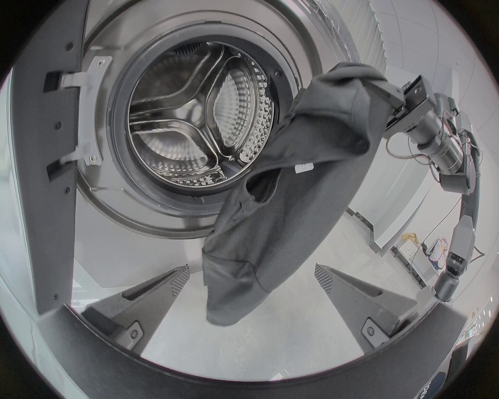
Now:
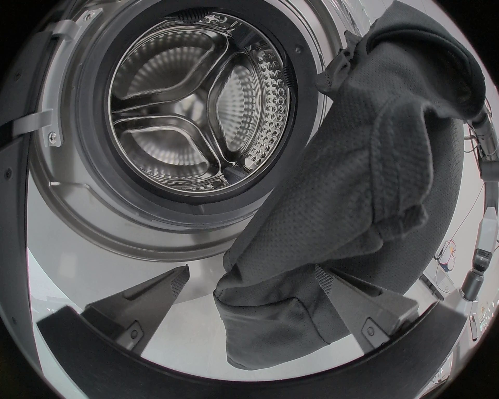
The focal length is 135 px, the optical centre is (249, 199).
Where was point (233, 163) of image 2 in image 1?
[229, 157]
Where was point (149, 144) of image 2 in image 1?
[154, 143]
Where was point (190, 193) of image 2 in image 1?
[193, 187]
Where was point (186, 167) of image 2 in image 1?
[187, 161]
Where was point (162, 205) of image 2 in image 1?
[175, 199]
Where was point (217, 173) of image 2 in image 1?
[214, 166]
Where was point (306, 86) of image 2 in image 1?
[285, 101]
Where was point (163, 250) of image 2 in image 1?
[175, 231]
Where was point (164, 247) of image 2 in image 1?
[176, 228]
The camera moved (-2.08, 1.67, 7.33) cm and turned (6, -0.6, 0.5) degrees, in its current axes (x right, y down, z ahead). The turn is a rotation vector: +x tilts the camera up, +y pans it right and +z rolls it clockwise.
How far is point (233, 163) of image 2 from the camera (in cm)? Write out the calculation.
Same point in image 1: (229, 157)
Lens distortion: small
Without the rotation = (229, 157) rotated by (-6, 0.6, -0.5) degrees = (231, 172)
Parallax in y = 172 - 163 = 9 px, too small to triangulate
Depth ≈ 50.2 cm
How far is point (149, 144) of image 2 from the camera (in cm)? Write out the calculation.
Same point in image 1: (154, 143)
Lens distortion: too large to triangulate
Depth ≈ 31.0 cm
